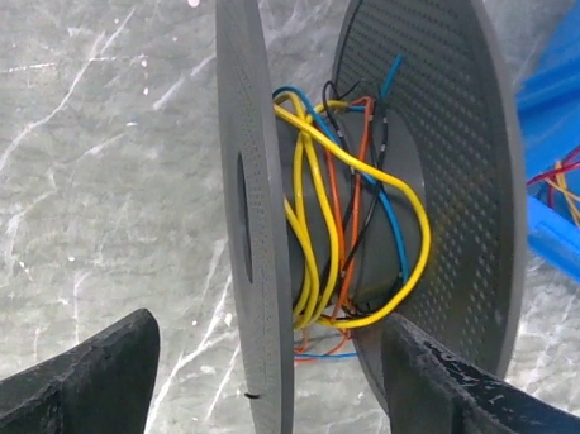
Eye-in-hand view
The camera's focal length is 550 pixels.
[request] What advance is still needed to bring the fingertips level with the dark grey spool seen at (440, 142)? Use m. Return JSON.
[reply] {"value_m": 0.059}
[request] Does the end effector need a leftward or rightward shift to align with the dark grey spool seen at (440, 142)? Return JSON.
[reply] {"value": "right"}
